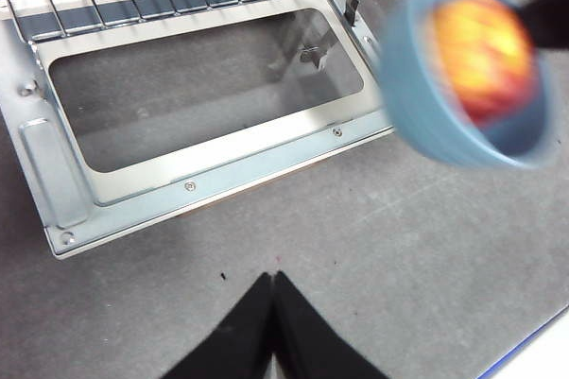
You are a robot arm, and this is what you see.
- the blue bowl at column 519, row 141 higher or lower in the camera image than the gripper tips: Higher.
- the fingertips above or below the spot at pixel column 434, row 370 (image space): Above.
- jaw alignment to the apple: Right: 11.6 centimetres, up: 5.6 centimetres.
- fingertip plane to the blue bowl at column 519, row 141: 14.8 centimetres.
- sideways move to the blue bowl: Right: 14.8 centimetres.
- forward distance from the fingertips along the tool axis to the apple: 14.5 centimetres.
